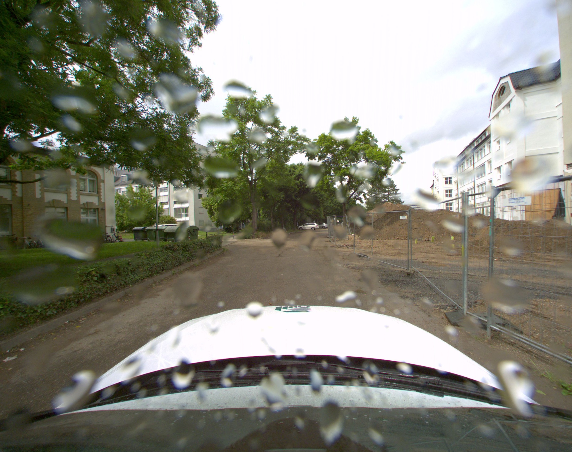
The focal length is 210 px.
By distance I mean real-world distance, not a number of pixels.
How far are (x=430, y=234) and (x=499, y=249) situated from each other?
5951 mm

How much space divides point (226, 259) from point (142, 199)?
3373 cm

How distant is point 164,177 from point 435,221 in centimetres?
1780

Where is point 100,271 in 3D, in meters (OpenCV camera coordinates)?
(-3.74, 0.90, 4.22)

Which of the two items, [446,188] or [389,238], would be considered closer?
[389,238]

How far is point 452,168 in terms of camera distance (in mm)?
65693

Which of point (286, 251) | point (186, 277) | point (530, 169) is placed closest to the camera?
point (186, 277)

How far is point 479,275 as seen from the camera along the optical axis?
19.6 ft

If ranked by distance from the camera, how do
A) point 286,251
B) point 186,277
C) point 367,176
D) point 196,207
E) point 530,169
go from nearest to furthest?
point 186,277
point 286,251
point 367,176
point 530,169
point 196,207

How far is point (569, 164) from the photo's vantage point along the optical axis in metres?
16.8

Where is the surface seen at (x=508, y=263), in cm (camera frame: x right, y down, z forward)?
(771, 134, 756)

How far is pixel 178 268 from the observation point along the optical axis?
684 cm

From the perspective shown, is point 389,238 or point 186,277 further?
point 389,238

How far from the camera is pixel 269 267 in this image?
25.1 feet

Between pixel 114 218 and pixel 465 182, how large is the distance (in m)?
74.5

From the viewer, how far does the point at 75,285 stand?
361 cm

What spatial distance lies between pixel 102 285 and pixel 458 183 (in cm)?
8090

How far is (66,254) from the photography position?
1014 centimetres

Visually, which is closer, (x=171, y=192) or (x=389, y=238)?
(x=389, y=238)

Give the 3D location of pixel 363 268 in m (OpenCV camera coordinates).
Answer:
(2.53, 1.49, 7.33)

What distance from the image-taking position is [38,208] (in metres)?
16.7

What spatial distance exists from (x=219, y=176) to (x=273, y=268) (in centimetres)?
546

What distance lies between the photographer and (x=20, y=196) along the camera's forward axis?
15883 mm
